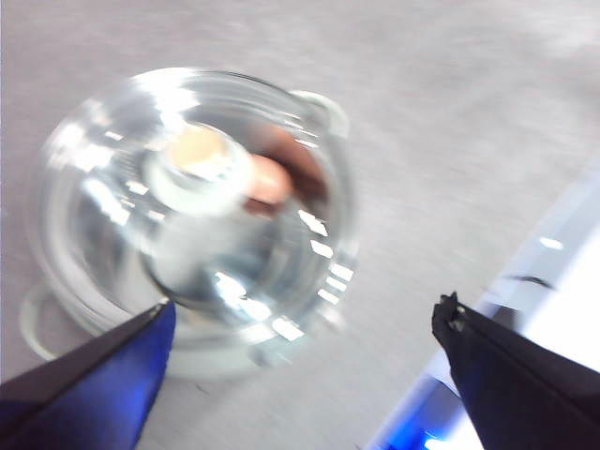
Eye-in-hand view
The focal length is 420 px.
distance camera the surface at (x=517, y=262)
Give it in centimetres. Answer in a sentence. From the viewpoint of this photo, the surface at (x=517, y=262) is 49.8 centimetres away.
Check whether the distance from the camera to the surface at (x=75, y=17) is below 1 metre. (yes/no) Yes.
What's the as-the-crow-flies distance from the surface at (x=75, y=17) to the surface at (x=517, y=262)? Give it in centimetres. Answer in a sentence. The Euclidean distance from the surface at (x=75, y=17) to the surface at (x=517, y=262) measures 65.8 centimetres.
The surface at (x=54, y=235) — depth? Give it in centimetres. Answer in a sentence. The z-distance from the camera to the surface at (x=54, y=235) is 30.5 centimetres.
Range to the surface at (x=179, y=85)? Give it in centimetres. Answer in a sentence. The surface at (x=179, y=85) is at a depth of 36.8 centimetres.
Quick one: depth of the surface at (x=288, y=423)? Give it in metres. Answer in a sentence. Relative to the camera, the surface at (x=288, y=423) sits at a depth of 0.393 metres.
